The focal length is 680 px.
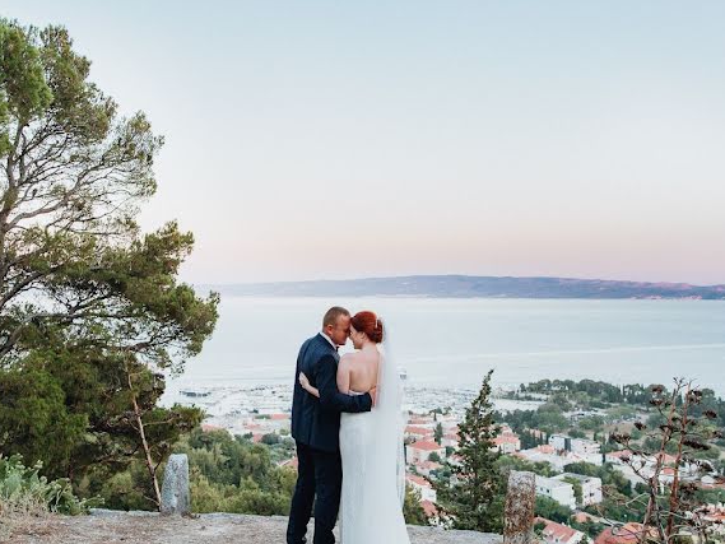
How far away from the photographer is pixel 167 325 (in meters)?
12.7

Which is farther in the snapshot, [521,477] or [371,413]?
[521,477]

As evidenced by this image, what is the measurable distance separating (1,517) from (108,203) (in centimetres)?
893

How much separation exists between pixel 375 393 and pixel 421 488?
13149 millimetres

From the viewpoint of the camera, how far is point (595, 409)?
1177 inches

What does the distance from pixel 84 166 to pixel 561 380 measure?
3280 cm

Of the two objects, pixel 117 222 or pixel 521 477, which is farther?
pixel 117 222

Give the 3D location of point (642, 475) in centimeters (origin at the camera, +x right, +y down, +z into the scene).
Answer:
(298, 219, 766)

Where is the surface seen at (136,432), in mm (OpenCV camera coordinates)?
(-4223, 3006, 12384)

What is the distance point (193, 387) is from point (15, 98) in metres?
10.3

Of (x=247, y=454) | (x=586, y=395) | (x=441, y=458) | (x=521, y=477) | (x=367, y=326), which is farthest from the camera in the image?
(x=586, y=395)

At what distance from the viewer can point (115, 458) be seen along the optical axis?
12.4m

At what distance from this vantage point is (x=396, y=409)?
4.85m

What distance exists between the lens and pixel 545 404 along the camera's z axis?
32558mm

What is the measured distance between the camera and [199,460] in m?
19.9

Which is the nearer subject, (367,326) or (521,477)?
(367,326)

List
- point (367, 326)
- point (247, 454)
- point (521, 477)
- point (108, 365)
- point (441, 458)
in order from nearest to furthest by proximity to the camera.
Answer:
1. point (367, 326)
2. point (521, 477)
3. point (108, 365)
4. point (441, 458)
5. point (247, 454)

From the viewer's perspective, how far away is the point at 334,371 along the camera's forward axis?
4.68m

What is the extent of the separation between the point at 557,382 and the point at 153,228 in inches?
1208

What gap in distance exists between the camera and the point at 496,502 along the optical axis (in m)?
13.0

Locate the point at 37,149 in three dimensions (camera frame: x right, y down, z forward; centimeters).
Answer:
(-654, -246, 1302)

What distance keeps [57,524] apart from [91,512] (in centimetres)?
112

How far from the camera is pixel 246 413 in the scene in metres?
26.1
